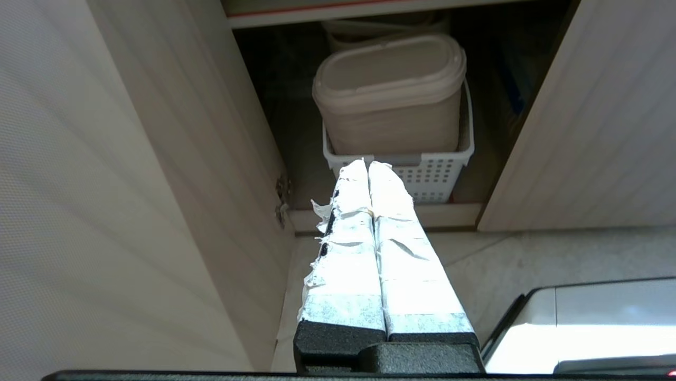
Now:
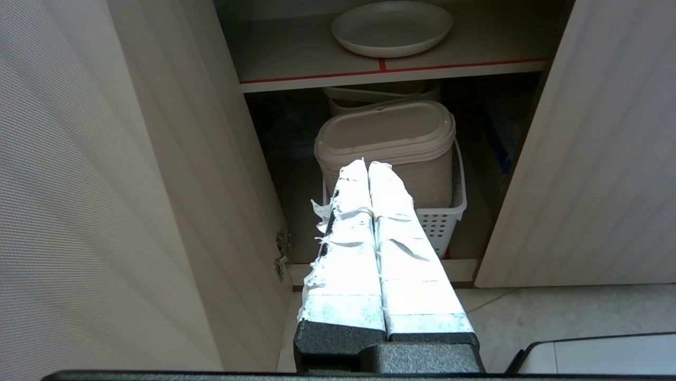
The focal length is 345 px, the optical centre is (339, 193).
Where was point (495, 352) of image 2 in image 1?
[493, 292]
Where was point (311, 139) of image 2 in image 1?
[309, 80]
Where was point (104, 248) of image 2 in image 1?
[90, 212]
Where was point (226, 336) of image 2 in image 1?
[230, 286]
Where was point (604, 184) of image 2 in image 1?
[624, 127]
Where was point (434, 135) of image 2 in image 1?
[443, 73]
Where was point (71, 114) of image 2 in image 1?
[27, 63]
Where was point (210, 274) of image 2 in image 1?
[209, 228]
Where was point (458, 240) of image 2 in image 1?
[462, 184]
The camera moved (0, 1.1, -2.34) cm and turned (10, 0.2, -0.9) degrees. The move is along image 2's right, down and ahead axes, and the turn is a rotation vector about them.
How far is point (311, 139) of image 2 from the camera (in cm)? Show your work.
Match in image 1: (309, 80)
Lens distortion: small
With the camera's turn undone = (309, 80) rotated by (-10, -0.2, 0.9) degrees = (310, 143)
Shift in y = 143 − 139 = 4 px, too small to triangulate
Estimated depth ≈ 108.5 cm
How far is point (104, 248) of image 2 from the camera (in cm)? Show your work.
Match in image 1: (90, 212)
Lens distortion: small
With the camera's turn undone = (90, 212) rotated by (-10, -0.2, 0.9) degrees = (81, 270)
Shift in x = 81 − 104 = -23 px
Pixels from centre = 81 − 339 = -258 px
Depth = (focal length × move right − pixels from centre × move ahead) ÷ shift = (345 × 0 − (-258) × (-2.34)) ÷ (-23) = (0 − 603.72) ÷ (-23) = -603.72 ÷ (-23) = 26.2 cm
